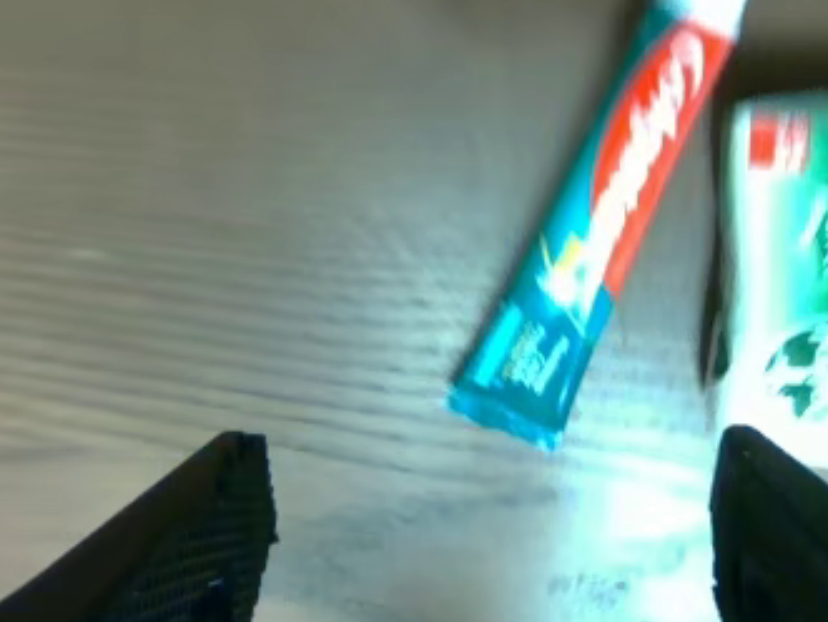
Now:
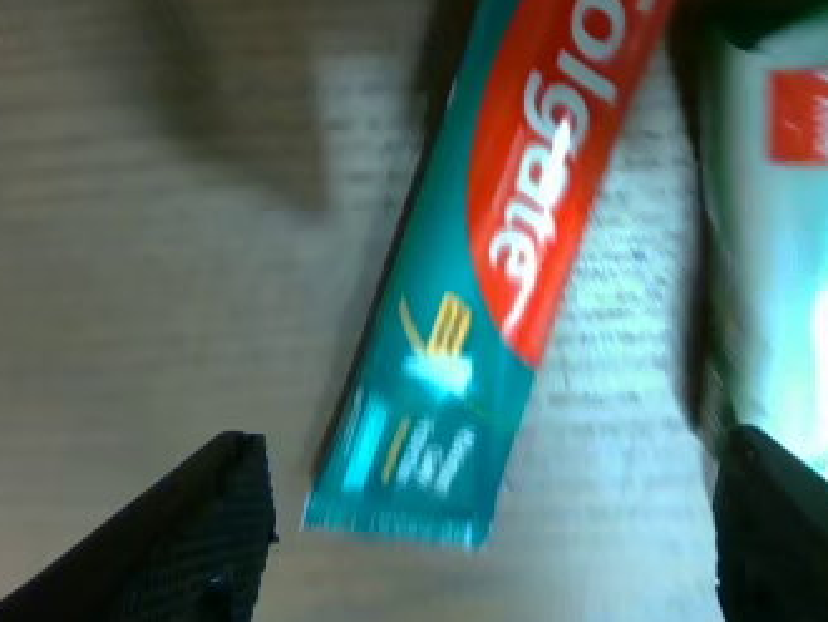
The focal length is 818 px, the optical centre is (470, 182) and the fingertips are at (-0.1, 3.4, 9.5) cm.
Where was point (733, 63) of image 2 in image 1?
[735, 112]
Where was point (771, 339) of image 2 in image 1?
[745, 273]
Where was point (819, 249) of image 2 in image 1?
[772, 220]
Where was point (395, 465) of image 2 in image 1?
[512, 365]
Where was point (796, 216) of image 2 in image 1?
[760, 200]
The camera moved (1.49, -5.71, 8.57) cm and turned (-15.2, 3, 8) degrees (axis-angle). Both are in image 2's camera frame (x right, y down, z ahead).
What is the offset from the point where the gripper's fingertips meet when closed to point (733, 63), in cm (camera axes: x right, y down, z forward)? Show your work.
Same point in image 1: (735, 112)
Lens distortion: small
Corrected for the turn = (735, 112) rotated by (15.2, -3, -8) degrees = (676, -150)
Parallax in y = -150 − 63 = -213 px
Pixels from centre = -150 − 182 = -332 px
Depth = (focal length × move down − pixels from centre × move ahead) ÷ parallax = (818 × (-5.71) − (-332) × 8.57) ÷ (-213) = (-4670.78 − (-2845.24)) ÷ (-213) = -1825.54 ÷ (-213) = 8.6 cm
Right of the camera = (x − centre x) × depth ÷ focal length = (733 − 470) × 8.6 ÷ 818 = 2.8 cm
Down from the camera = (y − centre y) × depth ÷ focal length = (63 − 182) × 8.6 ÷ 818 = -1.3 cm
From the fingertips = (right, down, depth) − fingertips = (2.8, -1.3, 8.6) − (-0.1, 3.4, 9.5) = (2.9, -4.7, -0.9) cm
If I closed now, would that point be between the fingertips? no
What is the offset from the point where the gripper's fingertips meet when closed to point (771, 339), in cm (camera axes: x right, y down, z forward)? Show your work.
Same point in image 1: (745, 273)
Lens distortion: small
Corrected for the turn = (745, 273) rotated by (15.2, -3, -8) degrees = (696, 19)
Parallax in y = 19 − 339 = -320 px
Pixels from centre = 19 − 182 = -163 px
Depth = (focal length × move down − pixels from centre × move ahead) ÷ parallax = (818 × (-5.71) − (-163) × 8.57) ÷ (-320) = (-4670.78 − (-1396.91)) ÷ (-320) = -3273.87 ÷ (-320) = 10.2 cm
Right of the camera = (x − centre x) × depth ÷ focal length = (771 − 470) × 10.2 ÷ 818 = 3.8 cm
Down from the camera = (y − centre y) × depth ÷ focal length = (339 − 182) × 10.2 ÷ 818 = 2.0 cm
From the fingertips = (right, down, depth) − fingertips = (3.8, 2.0, 10.2) − (-0.1, 3.4, 9.5) = (3.9, -1.4, 0.7) cm
If I closed now, would that point be between the fingertips? maybe
